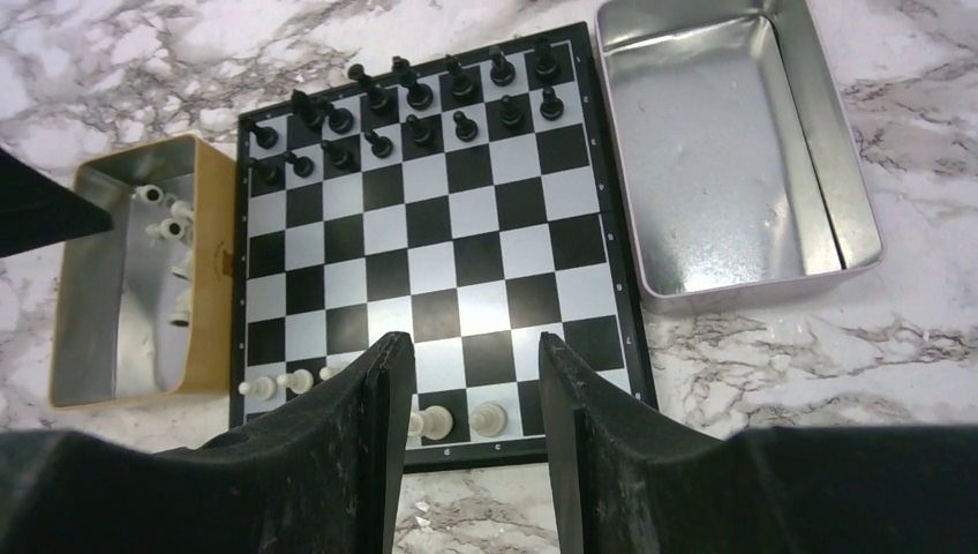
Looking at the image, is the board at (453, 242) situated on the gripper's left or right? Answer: left
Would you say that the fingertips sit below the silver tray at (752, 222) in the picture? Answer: yes
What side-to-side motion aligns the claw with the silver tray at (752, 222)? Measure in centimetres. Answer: 16.1 right
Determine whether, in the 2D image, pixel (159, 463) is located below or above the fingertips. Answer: below
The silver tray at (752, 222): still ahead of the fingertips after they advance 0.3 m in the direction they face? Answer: no
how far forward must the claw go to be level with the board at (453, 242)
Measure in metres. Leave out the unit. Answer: 0.147
